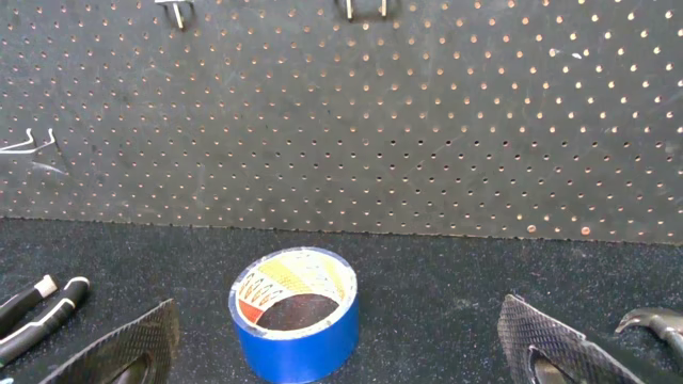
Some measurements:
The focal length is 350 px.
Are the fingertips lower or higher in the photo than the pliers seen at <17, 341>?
higher
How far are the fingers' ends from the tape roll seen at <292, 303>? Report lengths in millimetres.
215
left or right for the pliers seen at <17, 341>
left
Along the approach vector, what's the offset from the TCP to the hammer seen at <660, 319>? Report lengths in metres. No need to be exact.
0.11
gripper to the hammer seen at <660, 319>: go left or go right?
right
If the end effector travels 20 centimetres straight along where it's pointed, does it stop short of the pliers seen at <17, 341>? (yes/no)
no
